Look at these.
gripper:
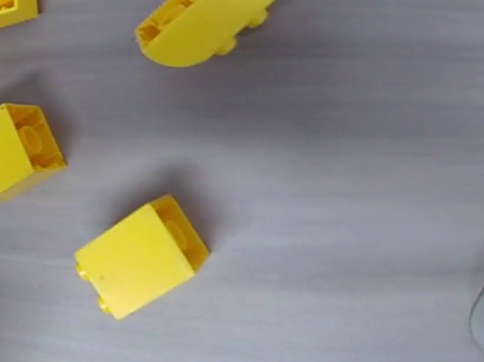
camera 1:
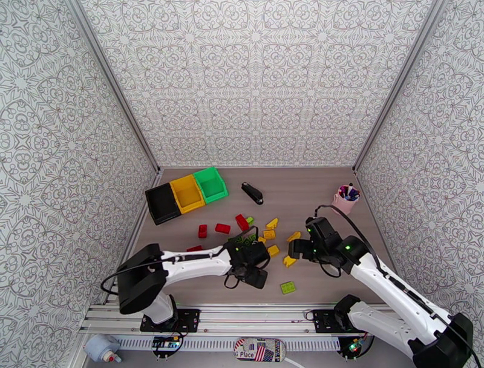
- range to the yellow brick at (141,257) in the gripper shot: 18.4 centimetres.
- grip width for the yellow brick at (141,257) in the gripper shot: 3.2 centimetres.
